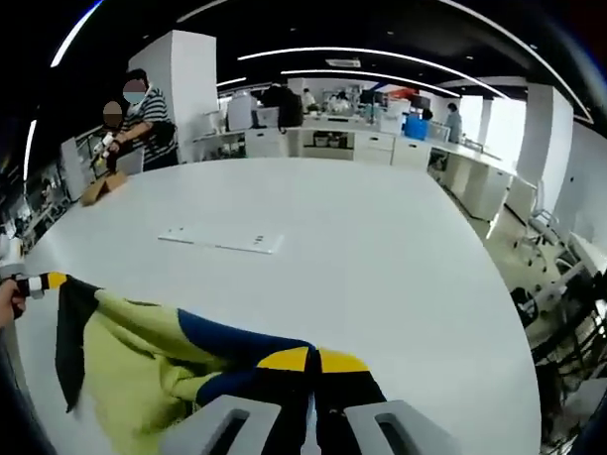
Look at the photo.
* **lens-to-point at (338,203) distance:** 498 mm.
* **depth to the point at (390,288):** 276 mm.
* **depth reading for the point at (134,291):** 266 mm.
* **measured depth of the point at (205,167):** 851 mm.
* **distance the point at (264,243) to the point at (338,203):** 217 mm.
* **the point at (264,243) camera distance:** 371 mm.
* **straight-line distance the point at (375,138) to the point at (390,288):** 1974 mm.
